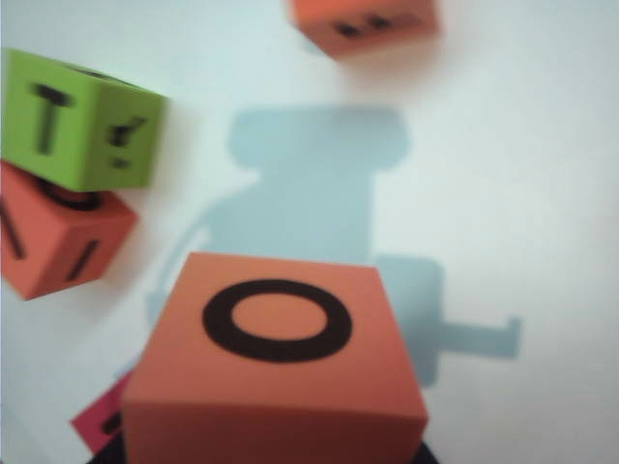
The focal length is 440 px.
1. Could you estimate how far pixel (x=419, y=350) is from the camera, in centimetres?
21.3 centimetres from the camera.
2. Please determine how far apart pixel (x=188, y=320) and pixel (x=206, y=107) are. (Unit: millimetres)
Looks like 165 millimetres.
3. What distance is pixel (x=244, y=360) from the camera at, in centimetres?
Roughly 7.3 centimetres from the viewpoint.
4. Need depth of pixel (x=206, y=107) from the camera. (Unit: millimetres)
222 millimetres or so.
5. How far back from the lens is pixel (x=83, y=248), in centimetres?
22.2 centimetres or so.
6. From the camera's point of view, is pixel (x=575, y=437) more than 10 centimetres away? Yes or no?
yes
